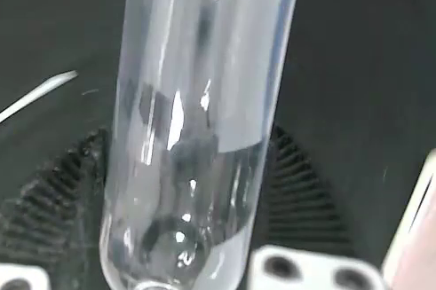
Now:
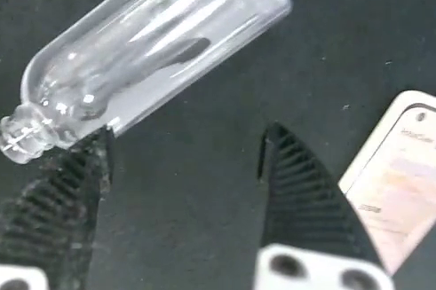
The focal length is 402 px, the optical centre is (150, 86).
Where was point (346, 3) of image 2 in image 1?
[363, 94]
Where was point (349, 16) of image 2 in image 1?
[368, 103]
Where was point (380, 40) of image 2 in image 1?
[398, 116]
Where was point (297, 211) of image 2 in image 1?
on the gripper
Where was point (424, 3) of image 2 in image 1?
[427, 82]
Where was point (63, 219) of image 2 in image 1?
on the gripper
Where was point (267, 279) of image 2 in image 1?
on the gripper
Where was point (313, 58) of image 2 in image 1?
[347, 139]
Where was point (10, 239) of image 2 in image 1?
on the gripper
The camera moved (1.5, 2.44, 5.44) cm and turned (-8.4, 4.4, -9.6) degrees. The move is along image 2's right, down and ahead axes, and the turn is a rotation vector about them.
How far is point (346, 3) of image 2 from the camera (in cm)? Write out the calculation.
Match in image 1: (363, 94)
Lens distortion: small
With the camera's turn undone = (363, 94) rotated by (8.4, -4.4, 9.6) degrees = (326, 68)
Disparity in y = 68 − 3 = 65 px
Pixels from centre = 68 − 86 = -18 px
Depth = (focal length × move down − pixels from centre × move ahead) / disparity = (402 × 2.44 − (-18) × 5.44) / 65 = (980.88 − (-97.92)) / 65 = 1078.8 / 65 = 16.6 cm
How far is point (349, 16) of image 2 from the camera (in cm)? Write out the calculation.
Match in image 1: (368, 103)
Lens distortion: small
With the camera's turn undone = (368, 103) rotated by (8.4, -4.4, 9.6) degrees = (329, 77)
Disparity in y = 77 − 16 = 61 px
Pixels from centre = 77 − 86 = -9 px
Depth = (focal length × move down − pixels from centre × move ahead) / disparity = (402 × 2.44 − (-9) × 5.44) / 61 = (980.88 − (-48.96)) / 61 = 1029.84 / 61 = 16.9 cm
